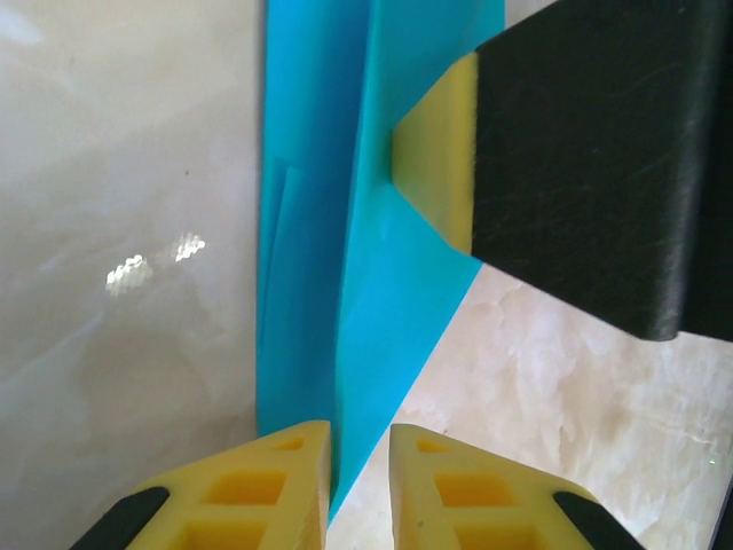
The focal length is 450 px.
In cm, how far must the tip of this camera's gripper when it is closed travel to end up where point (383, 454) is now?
3.2

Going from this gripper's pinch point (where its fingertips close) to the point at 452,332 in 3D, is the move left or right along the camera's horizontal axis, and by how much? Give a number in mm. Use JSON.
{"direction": "right", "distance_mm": 28}

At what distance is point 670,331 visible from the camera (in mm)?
54

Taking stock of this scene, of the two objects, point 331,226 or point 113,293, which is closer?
point 113,293

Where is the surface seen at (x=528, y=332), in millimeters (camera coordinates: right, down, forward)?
(62, 20, 164)

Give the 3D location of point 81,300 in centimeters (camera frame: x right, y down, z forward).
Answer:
(-5.0, 0.4, 8.1)

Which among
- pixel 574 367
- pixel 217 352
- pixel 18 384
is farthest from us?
pixel 574 367

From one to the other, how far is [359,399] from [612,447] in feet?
0.50

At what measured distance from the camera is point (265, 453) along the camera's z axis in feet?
0.24

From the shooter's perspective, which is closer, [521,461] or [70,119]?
[70,119]

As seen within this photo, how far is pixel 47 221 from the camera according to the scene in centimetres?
7.8

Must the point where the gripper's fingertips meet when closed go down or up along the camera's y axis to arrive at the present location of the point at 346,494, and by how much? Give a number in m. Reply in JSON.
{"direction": "down", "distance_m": 0.021}

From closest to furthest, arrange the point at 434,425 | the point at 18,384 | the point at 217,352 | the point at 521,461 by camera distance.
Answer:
the point at 18,384
the point at 217,352
the point at 434,425
the point at 521,461

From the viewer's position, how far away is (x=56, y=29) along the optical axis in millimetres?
79

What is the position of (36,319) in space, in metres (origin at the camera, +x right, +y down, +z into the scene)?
(-0.056, 0.007, 0.077)

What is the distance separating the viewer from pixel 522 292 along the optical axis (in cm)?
16.2

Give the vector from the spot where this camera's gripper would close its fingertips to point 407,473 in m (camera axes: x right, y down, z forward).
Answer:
(0.007, -0.004, -0.024)

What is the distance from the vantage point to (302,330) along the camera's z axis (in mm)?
106

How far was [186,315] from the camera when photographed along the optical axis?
3.62 inches

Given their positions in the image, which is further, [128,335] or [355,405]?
[355,405]

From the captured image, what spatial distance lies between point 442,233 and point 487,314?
84 mm

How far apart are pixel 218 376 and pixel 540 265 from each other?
69 mm

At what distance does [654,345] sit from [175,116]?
0.813ft

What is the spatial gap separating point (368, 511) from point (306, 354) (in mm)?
49

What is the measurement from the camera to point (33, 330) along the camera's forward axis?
77 millimetres

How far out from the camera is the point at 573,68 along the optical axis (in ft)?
0.17

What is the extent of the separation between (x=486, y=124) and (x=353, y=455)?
0.09 meters
